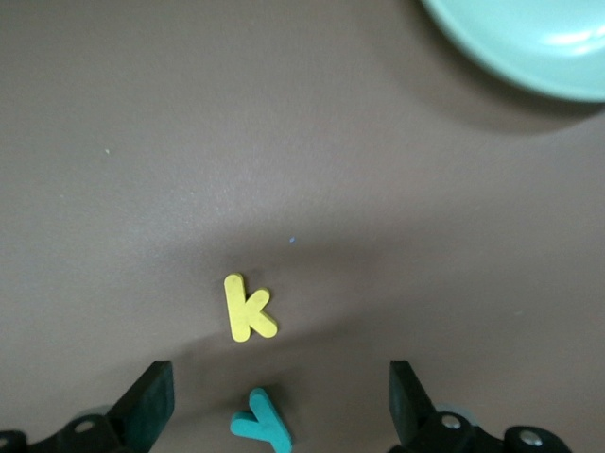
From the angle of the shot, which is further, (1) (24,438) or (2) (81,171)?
(2) (81,171)

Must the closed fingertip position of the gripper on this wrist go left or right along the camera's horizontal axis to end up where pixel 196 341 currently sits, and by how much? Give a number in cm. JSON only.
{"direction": "left", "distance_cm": 4.6}

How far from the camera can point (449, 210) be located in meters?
0.198

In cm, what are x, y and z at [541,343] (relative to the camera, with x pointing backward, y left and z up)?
(-20.2, -13.1, -6.3)

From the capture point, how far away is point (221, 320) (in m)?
0.188

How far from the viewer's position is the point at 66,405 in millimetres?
182

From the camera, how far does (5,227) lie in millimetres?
180

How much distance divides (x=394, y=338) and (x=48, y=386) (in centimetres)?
17.7

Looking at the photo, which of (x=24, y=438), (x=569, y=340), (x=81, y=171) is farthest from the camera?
(x=569, y=340)

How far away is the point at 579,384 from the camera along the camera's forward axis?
20.3 centimetres

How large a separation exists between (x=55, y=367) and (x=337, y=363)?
0.142 m

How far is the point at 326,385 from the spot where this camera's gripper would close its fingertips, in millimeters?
40

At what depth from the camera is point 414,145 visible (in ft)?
0.644

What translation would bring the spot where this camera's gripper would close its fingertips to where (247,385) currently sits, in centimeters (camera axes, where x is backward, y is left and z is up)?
(-2.5, 2.0, -1.8)

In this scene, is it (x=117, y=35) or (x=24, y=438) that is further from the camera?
(x=117, y=35)

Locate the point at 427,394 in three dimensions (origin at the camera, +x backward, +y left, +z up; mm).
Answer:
(-197, -66, -88)

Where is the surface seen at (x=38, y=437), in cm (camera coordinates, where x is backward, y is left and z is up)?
(-18.1, 13.3, -10.3)

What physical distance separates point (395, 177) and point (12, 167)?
7.63 inches

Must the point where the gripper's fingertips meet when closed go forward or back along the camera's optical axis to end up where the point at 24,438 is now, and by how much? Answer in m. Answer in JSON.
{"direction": "back", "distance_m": 0.066}

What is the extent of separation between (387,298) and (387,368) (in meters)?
0.037

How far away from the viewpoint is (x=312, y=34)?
19.2 cm

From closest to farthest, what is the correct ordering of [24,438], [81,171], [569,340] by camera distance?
[24,438] < [81,171] < [569,340]

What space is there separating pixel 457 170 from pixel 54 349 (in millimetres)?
228

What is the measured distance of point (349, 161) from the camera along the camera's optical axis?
0.193 m

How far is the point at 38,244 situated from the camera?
0.181 meters

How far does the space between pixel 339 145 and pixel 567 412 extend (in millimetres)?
195
